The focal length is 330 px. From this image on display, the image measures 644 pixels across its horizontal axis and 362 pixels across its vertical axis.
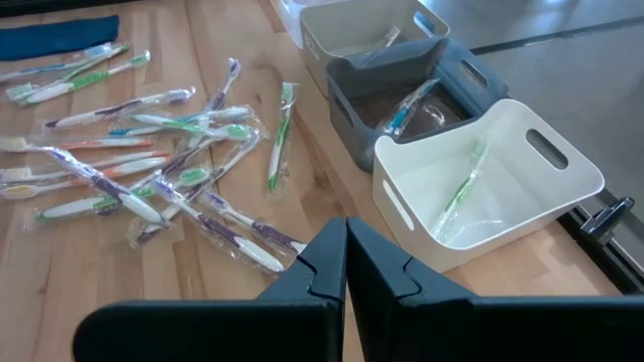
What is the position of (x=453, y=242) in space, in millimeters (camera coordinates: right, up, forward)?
(143, -70, 349)

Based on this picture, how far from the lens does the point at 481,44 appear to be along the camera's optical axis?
209.6 centimetres

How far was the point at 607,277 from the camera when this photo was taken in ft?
1.093

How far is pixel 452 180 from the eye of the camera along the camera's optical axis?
0.399m

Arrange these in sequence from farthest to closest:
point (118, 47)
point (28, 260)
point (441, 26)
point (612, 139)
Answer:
point (612, 139) > point (118, 47) > point (441, 26) > point (28, 260)

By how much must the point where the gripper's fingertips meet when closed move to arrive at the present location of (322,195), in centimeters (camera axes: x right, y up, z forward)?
(-0.8, -0.3, 27.7)

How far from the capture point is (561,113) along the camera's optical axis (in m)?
1.705

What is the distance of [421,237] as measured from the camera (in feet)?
0.969

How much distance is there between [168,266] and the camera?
0.329m

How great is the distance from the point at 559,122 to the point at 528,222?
175.4cm

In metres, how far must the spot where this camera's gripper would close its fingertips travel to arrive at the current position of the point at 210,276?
0.259

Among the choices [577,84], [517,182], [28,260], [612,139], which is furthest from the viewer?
[577,84]

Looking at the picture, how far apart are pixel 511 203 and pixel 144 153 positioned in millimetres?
451

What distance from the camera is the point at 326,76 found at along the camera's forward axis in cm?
41.9

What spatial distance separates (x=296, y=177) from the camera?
40.2cm

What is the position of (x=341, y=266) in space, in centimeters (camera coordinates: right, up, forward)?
(0.5, -1.9, 7.1)

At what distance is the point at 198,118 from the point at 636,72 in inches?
101.18

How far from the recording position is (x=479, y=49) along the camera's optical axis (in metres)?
2.055

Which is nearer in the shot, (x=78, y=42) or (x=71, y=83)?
(x=71, y=83)

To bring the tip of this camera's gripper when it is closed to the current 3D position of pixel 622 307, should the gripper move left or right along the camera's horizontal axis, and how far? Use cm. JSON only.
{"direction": "right", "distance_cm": 2.2}

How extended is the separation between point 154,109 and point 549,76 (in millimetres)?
2187

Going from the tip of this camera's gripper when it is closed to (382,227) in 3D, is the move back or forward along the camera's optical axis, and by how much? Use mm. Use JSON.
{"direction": "forward", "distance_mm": 254}

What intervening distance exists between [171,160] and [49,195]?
14.0cm

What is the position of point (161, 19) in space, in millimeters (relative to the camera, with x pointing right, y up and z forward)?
(-301, 300, 615)

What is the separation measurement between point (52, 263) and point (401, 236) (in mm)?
358

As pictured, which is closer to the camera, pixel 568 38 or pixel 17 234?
pixel 17 234
